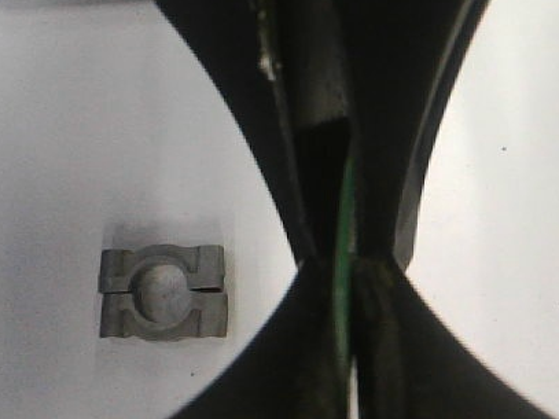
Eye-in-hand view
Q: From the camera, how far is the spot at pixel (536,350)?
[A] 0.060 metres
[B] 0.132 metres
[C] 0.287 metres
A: [C] 0.287 metres
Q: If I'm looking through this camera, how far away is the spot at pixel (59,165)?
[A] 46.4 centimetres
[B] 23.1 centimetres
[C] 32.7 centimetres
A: [C] 32.7 centimetres
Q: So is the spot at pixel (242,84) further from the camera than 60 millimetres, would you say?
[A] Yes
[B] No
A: [A] Yes
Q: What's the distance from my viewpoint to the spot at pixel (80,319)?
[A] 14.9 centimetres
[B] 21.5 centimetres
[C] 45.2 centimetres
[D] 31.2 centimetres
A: [D] 31.2 centimetres
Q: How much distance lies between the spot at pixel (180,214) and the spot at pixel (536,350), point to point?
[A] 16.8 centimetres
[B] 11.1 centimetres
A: [A] 16.8 centimetres
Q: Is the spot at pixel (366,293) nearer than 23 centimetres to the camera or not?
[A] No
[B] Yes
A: [B] Yes
